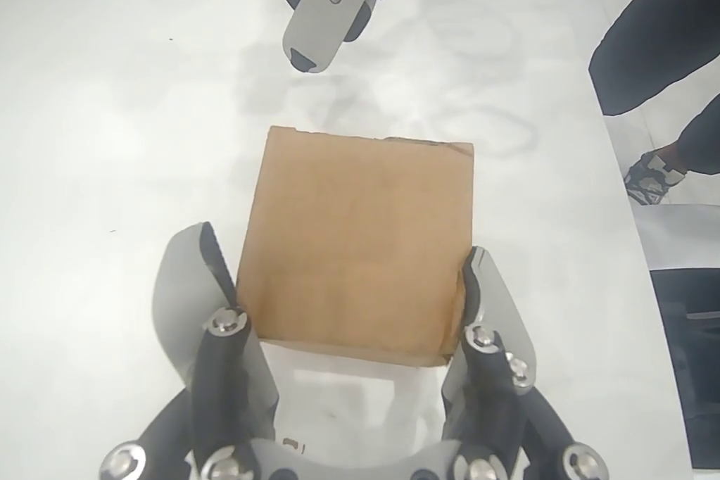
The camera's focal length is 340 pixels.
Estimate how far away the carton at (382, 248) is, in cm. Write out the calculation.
Real size ≈ 7.9 cm
Opposite edges: (247, 232), (465, 258)
Size in pixels = √((465 − 247)² + (258 − 232)²) = 220 px
Distance from the camera = focal length × real size / size in pixels = 340 × 7.9 / 220 = 12.2 cm
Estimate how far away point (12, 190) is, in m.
0.22
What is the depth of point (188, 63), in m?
0.26
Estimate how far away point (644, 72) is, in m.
0.70
